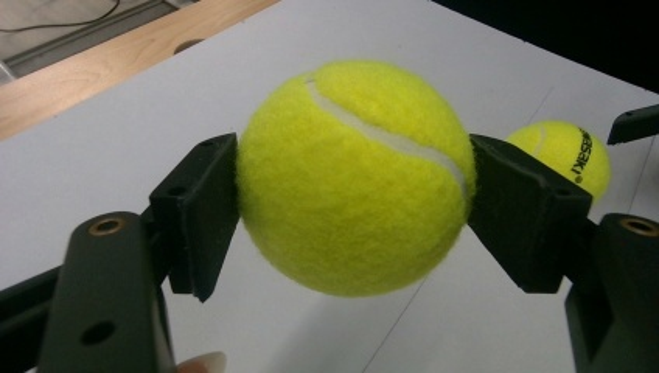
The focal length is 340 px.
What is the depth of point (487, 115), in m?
0.306
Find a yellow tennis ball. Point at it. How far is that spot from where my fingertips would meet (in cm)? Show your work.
Where the fingertips would meet: at (344, 172), depth ~ 10.8 cm
Yellow tennis ball: at (353, 174), depth ~ 6.4 cm
Ahead = object depth - fingertip depth = 6.4 - 10.8 = -4.4 cm
Right of the fingertips ~ 0.0 cm
Down from the fingertips ~ 0.2 cm
Straight-line distance = sqrt(ahead**2 + right**2 + down**2) = sqrt((-4.4)**2 + 0.0**2 + 0.2**2) = 4.4 cm
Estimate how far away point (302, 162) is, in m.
0.066
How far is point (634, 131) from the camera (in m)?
0.232
